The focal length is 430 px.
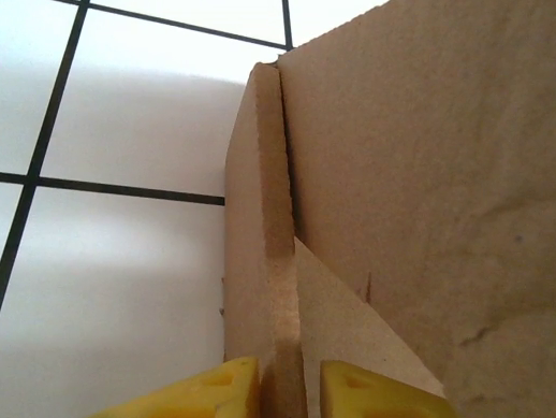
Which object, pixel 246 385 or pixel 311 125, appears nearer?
pixel 246 385

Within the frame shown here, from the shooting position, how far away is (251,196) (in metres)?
0.116

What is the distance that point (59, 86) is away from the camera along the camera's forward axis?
0.171 m

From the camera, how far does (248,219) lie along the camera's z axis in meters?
0.118

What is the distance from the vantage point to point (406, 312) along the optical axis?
0.215ft

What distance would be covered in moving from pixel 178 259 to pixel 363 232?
8.5cm

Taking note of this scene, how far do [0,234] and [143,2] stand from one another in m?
0.136

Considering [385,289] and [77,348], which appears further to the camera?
[77,348]

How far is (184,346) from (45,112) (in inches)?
4.08

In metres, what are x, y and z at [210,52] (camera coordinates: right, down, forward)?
(-0.032, -0.075, 0.206)

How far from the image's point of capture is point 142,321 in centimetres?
13.1

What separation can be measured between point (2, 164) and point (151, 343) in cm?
8.1

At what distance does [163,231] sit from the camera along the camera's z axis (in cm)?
15.0

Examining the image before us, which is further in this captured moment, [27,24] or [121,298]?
[27,24]

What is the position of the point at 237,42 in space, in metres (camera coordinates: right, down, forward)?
(-0.020, -0.083, 0.215)

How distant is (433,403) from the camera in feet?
0.224

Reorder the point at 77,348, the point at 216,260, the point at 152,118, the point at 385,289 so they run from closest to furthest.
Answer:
the point at 385,289
the point at 77,348
the point at 216,260
the point at 152,118

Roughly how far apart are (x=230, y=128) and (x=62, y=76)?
70 mm

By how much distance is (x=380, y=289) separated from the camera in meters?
0.072

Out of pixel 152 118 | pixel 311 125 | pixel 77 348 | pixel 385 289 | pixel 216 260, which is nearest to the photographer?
pixel 385 289

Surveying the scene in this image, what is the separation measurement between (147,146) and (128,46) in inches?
2.25

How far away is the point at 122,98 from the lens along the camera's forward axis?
17.6 centimetres

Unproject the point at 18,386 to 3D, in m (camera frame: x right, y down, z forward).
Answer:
(-0.071, 0.048, 0.113)
